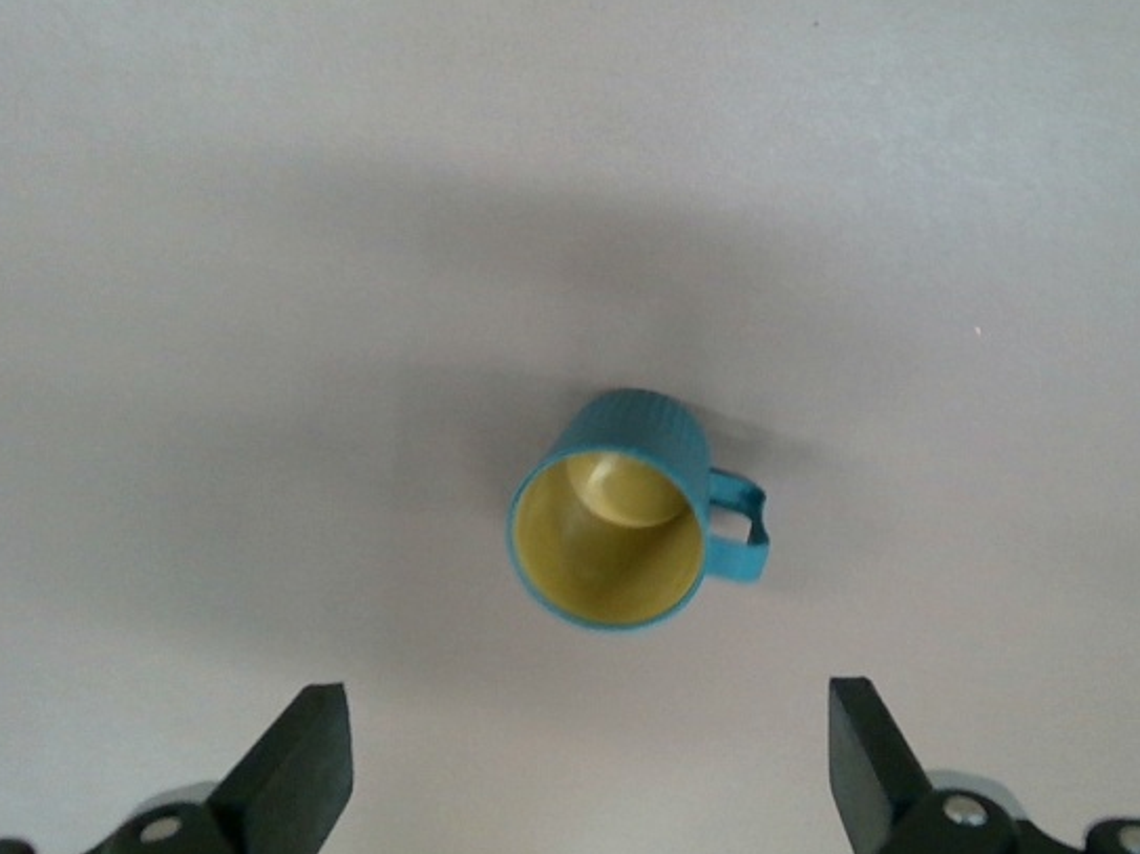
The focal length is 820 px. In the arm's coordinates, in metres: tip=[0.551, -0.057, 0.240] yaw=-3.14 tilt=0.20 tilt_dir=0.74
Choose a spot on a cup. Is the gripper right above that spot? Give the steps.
Cup: at (614, 538)
Going straight down, the gripper lands at: (691, 393)
Gap right in the picture ~ -0.037 m
Gap up in the picture ~ -0.071 m
Picture right, in the arm's axes = (cos(yaw), sin(yaw)) = (cos(-3.14), sin(-3.14)) = (-1.000, -0.002)
Picture up, in the arm's axes = (-sin(yaw), cos(yaw)) = (0.002, -1.000)
Move = gap right * picture right + gap up * picture up = -0.037 * (-1.000, -0.002) + (-0.071) * (0.002, -1.000) = (0.037, 0.071) m
Target = tip + move = (0.551, -0.057) + (0.037, 0.071) = (0.588, 0.014) m
Distance to move = sqrt(0.037**2 + 0.071**2) = 0.080 m
Lined up (within 0.02 m)? 0.080 >= 0.02, so no
